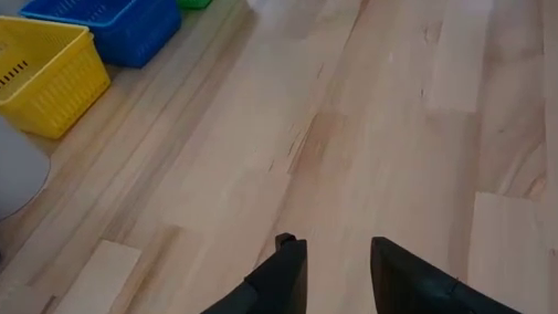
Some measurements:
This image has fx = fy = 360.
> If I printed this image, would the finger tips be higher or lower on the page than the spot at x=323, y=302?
higher
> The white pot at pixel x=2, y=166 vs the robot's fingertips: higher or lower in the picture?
higher
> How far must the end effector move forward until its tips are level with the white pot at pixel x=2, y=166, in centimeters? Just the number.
19.4
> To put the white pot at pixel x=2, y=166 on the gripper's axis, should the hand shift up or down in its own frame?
down
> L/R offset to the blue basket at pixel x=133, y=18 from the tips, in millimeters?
206 to the left
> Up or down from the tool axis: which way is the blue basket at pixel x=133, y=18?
up
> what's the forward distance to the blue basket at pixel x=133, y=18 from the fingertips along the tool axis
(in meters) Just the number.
0.333
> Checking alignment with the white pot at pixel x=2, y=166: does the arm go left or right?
left
